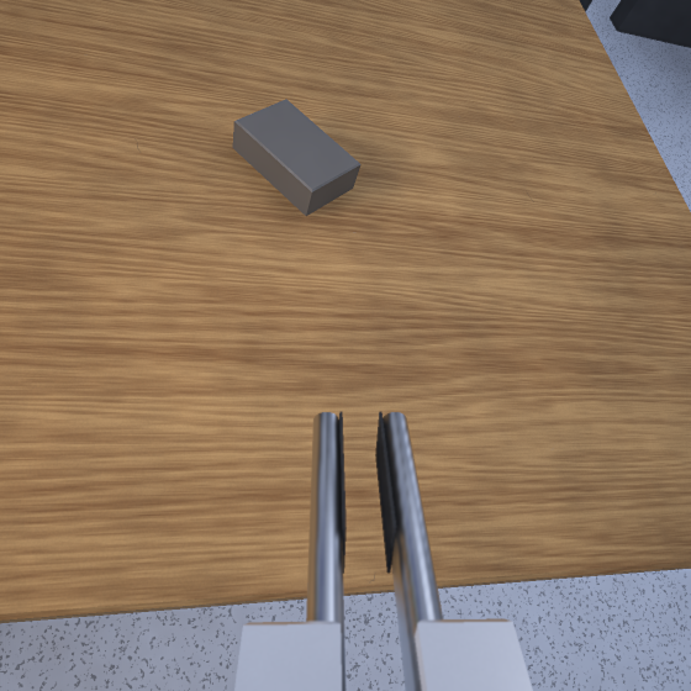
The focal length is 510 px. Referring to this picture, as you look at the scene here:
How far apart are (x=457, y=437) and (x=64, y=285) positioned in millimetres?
212

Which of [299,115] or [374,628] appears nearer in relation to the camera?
[299,115]

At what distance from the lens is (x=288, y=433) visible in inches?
9.66

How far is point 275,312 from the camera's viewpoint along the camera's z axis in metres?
0.28

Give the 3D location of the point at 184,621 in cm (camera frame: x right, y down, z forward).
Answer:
(-24.4, 41.8, 77.7)

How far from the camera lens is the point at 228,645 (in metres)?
0.78

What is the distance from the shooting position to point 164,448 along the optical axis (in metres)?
0.23

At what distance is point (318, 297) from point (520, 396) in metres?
0.13

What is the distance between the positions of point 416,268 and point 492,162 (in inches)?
5.18

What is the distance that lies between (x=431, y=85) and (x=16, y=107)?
29.4 centimetres

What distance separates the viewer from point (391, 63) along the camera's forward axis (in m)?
0.41

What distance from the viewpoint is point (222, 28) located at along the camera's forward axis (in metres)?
0.39

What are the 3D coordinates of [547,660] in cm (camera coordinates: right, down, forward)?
(34.3, 53.7, 87.2)

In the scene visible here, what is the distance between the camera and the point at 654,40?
2.16m

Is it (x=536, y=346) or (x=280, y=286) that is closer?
(x=280, y=286)

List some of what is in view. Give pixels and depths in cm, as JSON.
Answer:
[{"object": "block", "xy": [295, 156], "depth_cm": 30.6}]

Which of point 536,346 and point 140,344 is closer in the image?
point 140,344

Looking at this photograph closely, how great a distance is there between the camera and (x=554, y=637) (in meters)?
0.89
